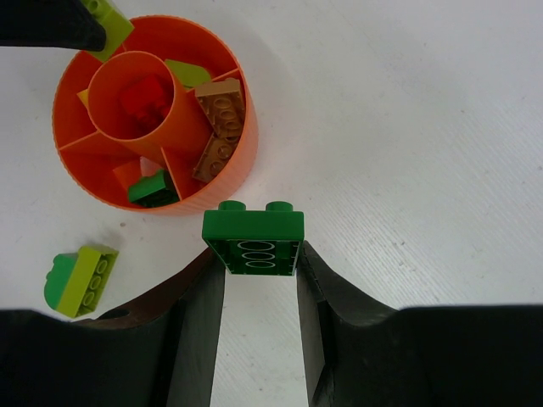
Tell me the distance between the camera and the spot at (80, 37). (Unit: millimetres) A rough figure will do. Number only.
191
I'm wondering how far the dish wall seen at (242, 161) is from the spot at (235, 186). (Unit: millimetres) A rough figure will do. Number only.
34
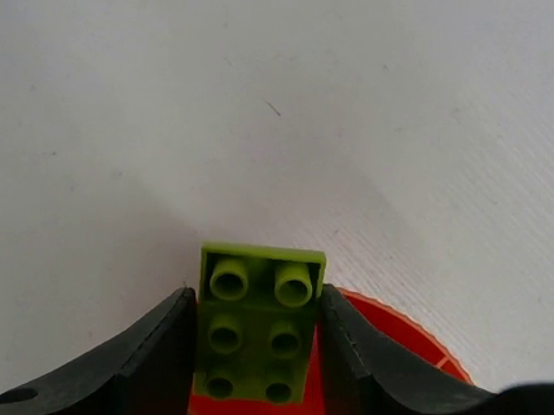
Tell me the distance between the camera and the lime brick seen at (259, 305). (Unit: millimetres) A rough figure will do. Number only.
128
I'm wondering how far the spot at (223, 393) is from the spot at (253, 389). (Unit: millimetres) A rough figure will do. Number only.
8
